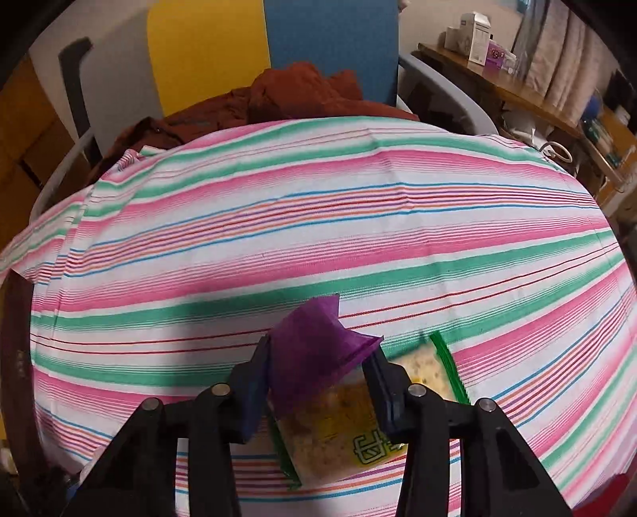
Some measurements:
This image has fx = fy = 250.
**How far off is pixel (424, 356) from pixel (331, 469), in cm? Format: JSON**
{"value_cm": 7.7}

**Compute the depth of pixel (483, 238) in camera coordinates. I need it in cm. Format: JSON**
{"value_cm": 16.6}

**Give me the range from the camera to the green-edged yellow snack packet at (339, 433). I need it in cm. Format: JSON**
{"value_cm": 9.9}

**depth of the brown garment at (287, 99)
I need it in cm. Format: JSON**
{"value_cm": 23.1}

**Let me check the distance from the purple wrapper at (314, 358) to the green-edged yellow snack packet at (339, 433). I need it in cm. Format: JSON**
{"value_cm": 4.1}

**Checking: how far is the purple wrapper at (314, 358) from my camera right now, in cm? Format: JSON**
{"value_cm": 10.1}

